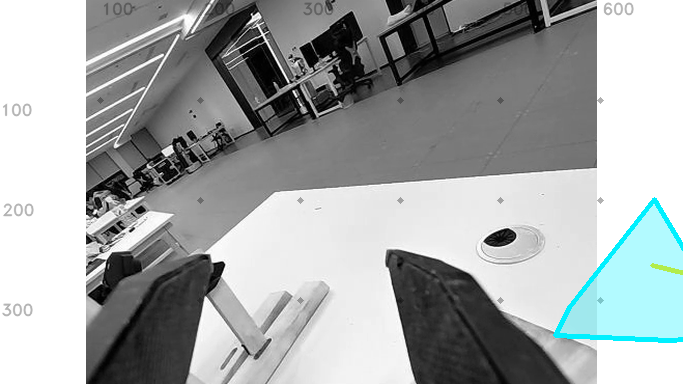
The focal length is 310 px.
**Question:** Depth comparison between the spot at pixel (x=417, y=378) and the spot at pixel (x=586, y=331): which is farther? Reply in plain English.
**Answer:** Between the spot at pixel (x=417, y=378) and the spot at pixel (x=586, y=331), the object deeper in the scene is the spot at pixel (x=586, y=331).

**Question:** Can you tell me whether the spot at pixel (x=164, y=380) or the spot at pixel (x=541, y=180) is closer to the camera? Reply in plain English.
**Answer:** Comparing the spot at pixel (x=164, y=380) with the spot at pixel (x=541, y=180), the nearer to the camera is the spot at pixel (x=164, y=380).

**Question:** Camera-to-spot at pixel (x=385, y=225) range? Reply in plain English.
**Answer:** The depth of the spot at pixel (x=385, y=225) is 481 millimetres.

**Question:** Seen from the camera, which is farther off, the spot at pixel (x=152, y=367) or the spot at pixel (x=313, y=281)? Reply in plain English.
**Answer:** Of the two, the spot at pixel (x=152, y=367) and the spot at pixel (x=313, y=281), the farther is the spot at pixel (x=313, y=281).

